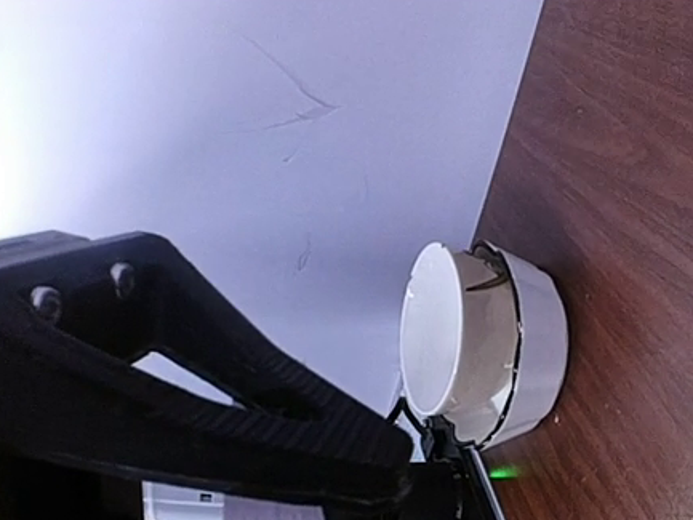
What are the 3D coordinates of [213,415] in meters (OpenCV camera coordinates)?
(-0.019, 0.021, 0.073)

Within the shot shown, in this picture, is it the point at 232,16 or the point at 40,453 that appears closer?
the point at 40,453

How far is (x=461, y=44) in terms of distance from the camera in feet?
1.45

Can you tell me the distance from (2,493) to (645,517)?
0.884 feet

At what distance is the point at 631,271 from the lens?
0.26 meters

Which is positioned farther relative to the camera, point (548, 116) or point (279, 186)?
point (279, 186)

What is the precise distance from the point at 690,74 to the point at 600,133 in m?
0.08

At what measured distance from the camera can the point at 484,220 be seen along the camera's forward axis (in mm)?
462

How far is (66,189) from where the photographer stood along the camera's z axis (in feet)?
1.60

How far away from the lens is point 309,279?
0.55 m

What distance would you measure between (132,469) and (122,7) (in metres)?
0.45

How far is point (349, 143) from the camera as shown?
0.49 metres

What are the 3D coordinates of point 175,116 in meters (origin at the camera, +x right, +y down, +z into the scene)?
(-0.155, -0.131, 0.466)

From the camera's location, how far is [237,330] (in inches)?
4.11

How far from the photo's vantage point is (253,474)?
2.75 inches

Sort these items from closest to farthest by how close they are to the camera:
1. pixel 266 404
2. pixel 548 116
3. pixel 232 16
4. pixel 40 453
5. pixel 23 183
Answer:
pixel 40 453
pixel 266 404
pixel 548 116
pixel 232 16
pixel 23 183

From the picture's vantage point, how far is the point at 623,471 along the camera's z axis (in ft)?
0.81

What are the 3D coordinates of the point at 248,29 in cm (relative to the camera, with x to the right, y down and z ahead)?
(-8.6, -19.7, 43.4)

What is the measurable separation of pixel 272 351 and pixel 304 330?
48.5 centimetres

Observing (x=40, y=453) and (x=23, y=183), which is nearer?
(x=40, y=453)

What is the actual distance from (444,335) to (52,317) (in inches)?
10.70

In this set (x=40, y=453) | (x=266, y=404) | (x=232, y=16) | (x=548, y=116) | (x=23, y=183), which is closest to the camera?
(x=40, y=453)

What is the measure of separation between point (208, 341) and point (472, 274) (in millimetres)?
240
